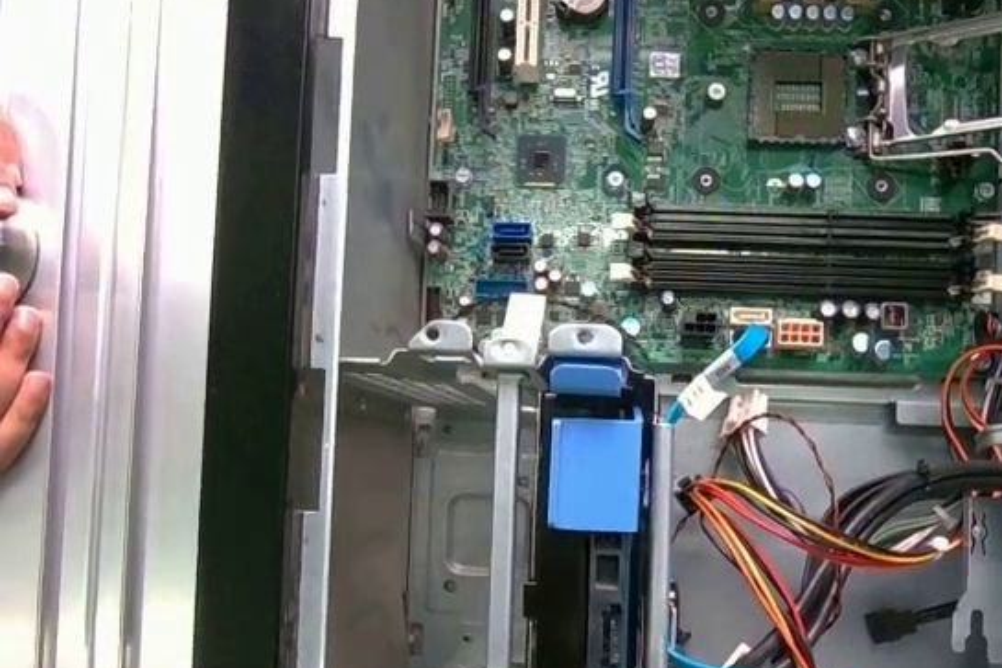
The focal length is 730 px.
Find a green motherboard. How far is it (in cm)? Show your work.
Pixel: (728, 116)
Edge pixels: (432, 181), (997, 181)
Span in the image = 997 - 432 = 565 px
Real span ≈ 24.0 cm
Distance from the camera = focal length · real span / span in the image = 730 · 24.0 / 565 = 31.0 cm
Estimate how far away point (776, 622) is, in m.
0.248
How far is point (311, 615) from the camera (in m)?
0.162
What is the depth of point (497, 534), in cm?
17.4
